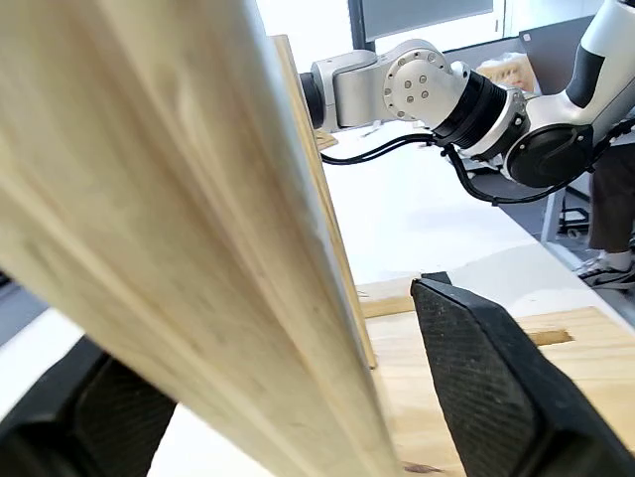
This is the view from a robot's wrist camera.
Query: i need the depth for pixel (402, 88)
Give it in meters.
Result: Maybe 0.264 m.
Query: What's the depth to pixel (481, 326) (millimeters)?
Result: Around 62 mm.
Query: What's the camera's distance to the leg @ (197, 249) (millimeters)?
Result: 46 mm or so.
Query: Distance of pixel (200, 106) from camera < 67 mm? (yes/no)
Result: Yes
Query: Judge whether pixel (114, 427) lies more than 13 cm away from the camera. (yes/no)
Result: No
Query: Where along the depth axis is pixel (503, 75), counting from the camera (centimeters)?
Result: Roughly 89.4 cm.
